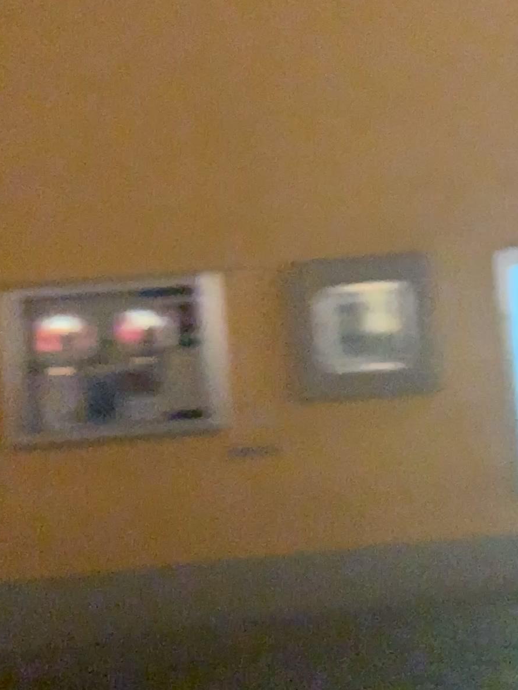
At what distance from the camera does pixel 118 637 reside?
470 centimetres

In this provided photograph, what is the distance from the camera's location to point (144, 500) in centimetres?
485

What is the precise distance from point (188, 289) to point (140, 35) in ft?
4.30

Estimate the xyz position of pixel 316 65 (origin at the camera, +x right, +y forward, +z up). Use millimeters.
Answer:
(292, 4802, 1429)

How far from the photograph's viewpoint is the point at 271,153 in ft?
15.8

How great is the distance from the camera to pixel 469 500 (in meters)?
4.91

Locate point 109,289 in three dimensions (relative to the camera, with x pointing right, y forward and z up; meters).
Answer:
(-0.75, 4.79, 0.28)

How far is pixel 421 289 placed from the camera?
4.84m

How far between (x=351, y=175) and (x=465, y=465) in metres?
1.60

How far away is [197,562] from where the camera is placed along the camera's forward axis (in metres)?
4.88

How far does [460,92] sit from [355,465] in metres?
2.00

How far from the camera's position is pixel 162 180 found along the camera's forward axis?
4793mm

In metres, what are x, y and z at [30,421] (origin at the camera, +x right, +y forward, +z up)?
(-1.14, 4.80, -0.38)

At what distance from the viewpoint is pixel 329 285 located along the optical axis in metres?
4.82

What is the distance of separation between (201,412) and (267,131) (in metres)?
1.46

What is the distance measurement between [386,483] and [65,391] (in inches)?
66.5

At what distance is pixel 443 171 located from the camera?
484cm
